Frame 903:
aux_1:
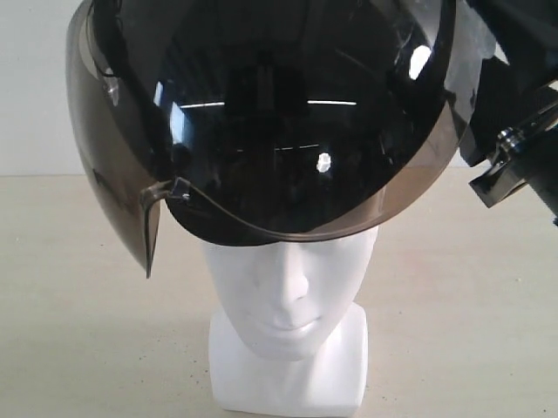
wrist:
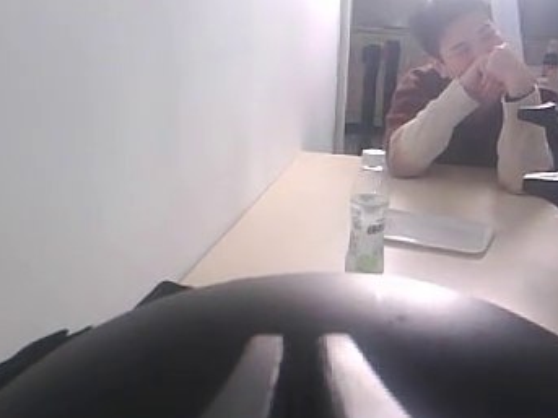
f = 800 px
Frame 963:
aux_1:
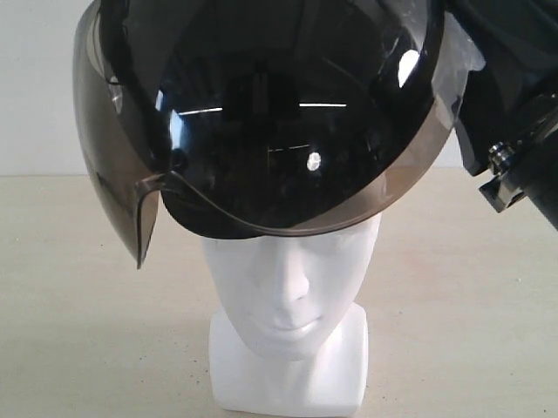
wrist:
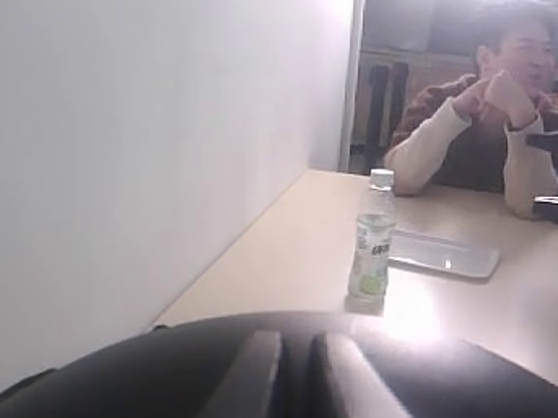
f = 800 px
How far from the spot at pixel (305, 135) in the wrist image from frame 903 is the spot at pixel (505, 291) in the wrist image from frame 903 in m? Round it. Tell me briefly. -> Straight line: 0.7m.
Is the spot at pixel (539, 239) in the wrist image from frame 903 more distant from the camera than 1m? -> Yes
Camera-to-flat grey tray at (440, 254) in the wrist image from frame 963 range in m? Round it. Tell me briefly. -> That's 1.6m.
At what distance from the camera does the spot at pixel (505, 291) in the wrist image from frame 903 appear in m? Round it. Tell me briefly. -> Approximately 1.3m.
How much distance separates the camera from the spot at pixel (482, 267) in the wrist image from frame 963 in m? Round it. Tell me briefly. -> Roughly 1.5m.
